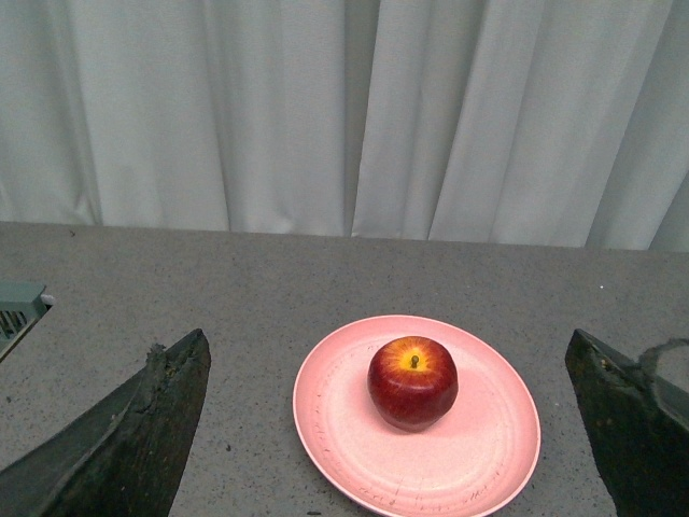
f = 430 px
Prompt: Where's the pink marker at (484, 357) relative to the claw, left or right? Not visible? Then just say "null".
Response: null

Prompt: What translation of the gripper, in its own frame, lands the fingertips on the apple at (412, 382)? Roughly is fine. Not visible? Then just say "null".
Response: 48 millimetres to the right, then 199 millimetres down, then 183 millimetres forward.

